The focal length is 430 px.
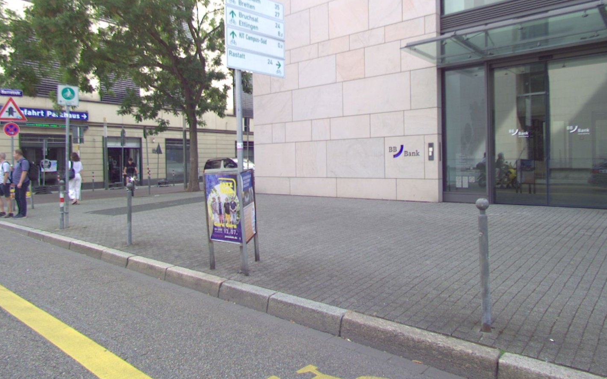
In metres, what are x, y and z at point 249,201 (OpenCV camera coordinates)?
(-0.71, 0.15, 5.54)

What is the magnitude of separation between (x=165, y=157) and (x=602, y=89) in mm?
28456

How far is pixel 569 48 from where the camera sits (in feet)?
29.7

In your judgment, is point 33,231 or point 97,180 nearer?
point 33,231

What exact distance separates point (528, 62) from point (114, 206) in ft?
39.4

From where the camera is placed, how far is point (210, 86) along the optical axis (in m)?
21.4

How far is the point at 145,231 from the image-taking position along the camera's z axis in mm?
8272

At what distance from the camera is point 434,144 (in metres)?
10.8

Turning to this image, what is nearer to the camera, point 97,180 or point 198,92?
point 198,92

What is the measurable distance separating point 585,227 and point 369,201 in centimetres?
523

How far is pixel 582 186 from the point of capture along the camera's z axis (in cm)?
928

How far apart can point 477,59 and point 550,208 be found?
11.9ft

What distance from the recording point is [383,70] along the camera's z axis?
455 inches

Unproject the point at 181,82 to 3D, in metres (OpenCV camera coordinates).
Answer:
(-5.45, -4.68, 18.82)

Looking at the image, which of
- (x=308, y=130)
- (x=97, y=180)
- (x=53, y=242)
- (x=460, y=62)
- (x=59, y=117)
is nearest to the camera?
(x=53, y=242)

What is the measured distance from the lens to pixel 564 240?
6.28 m

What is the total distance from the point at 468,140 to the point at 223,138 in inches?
789

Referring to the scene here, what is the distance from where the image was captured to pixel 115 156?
3012 cm

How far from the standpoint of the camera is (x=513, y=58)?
9708 mm

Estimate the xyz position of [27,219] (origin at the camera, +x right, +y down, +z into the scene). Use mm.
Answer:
(-7284, 751, 11185)

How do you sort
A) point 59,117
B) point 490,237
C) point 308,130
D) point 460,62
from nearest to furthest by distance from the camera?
point 490,237 → point 460,62 → point 308,130 → point 59,117

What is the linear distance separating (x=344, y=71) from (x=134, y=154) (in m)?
22.8

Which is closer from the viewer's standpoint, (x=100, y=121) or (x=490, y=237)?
(x=490, y=237)
